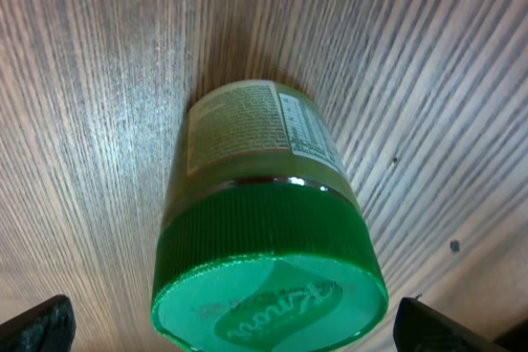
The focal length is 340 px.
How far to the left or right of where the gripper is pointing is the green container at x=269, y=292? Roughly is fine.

Right: 1 cm.

